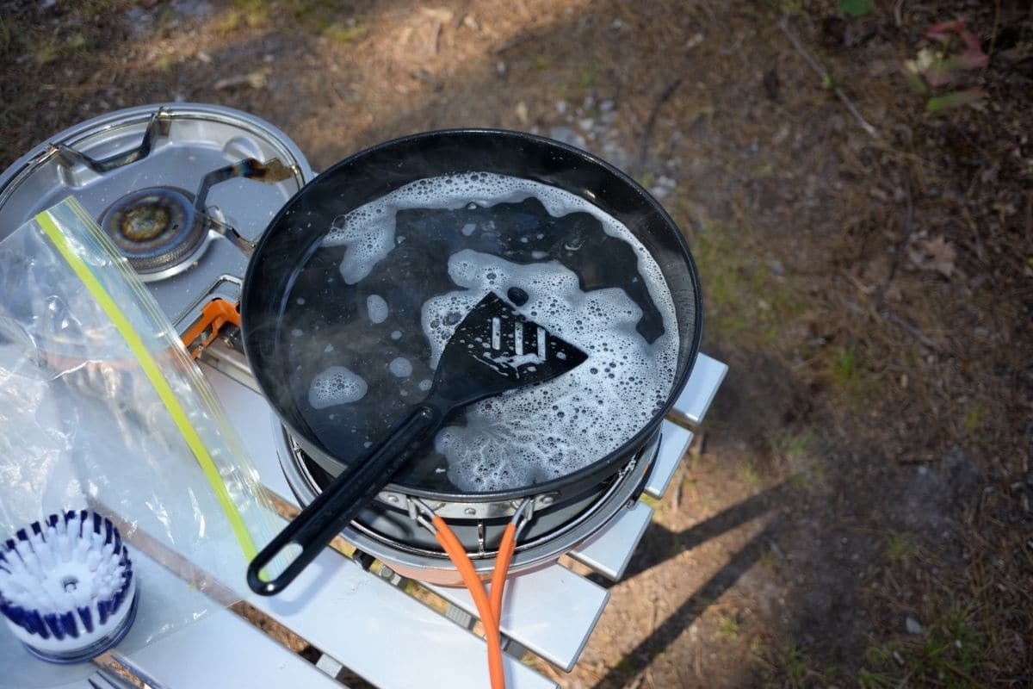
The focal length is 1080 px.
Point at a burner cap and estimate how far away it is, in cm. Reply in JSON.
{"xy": [154, 227], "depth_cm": 69.7}
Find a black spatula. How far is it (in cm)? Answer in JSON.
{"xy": [455, 387], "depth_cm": 57.1}
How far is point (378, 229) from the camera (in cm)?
66.9
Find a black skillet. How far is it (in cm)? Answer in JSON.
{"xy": [420, 269], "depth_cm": 65.3}
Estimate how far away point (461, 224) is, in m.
0.68
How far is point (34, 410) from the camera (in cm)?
61.9
